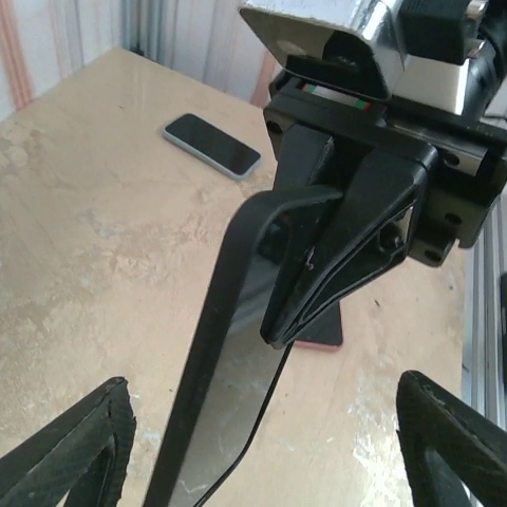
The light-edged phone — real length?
15.2 cm
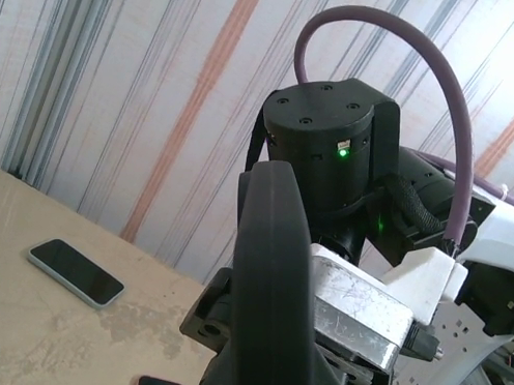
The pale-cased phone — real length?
15.2 cm
